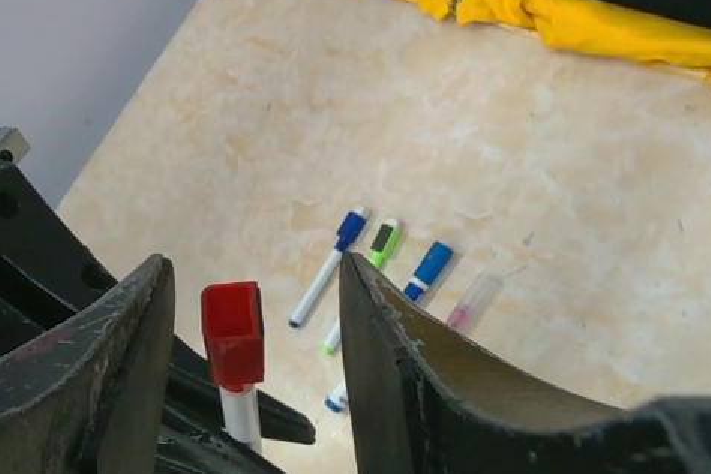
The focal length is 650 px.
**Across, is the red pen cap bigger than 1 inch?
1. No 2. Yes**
1

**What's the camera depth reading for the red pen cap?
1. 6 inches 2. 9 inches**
1

